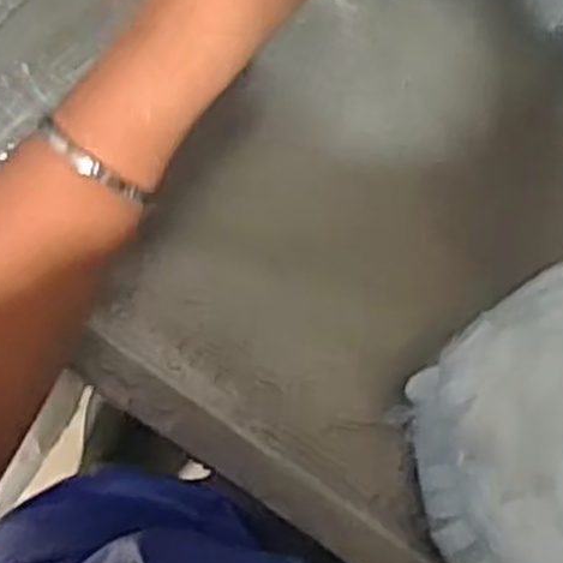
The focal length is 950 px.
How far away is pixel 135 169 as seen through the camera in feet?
1.116

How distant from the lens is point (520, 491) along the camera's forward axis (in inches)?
17.12

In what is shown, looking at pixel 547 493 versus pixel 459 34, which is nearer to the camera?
pixel 547 493

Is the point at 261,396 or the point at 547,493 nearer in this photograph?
the point at 547,493

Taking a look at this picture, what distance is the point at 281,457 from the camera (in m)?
0.479

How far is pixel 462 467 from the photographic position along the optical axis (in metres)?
0.439

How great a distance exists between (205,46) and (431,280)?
227 millimetres

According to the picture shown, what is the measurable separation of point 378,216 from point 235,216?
0.250ft

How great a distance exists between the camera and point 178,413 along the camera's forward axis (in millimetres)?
470

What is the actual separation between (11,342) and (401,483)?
0.236 metres

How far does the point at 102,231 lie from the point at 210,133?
15.2 centimetres

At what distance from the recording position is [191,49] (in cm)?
33.5

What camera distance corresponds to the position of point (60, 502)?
629 mm

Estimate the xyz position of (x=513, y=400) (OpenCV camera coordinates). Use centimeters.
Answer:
(10.2, 5.2, 42.6)

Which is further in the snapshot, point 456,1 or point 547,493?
point 456,1

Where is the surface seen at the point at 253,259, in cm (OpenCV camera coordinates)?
(-1.4, -1.2, 49.1)

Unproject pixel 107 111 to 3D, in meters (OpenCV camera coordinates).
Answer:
(-0.062, -0.061, 0.333)

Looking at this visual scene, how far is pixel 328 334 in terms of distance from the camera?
49.7 centimetres

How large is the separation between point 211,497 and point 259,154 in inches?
8.79

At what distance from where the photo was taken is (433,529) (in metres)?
0.470

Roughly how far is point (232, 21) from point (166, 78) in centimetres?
3.2
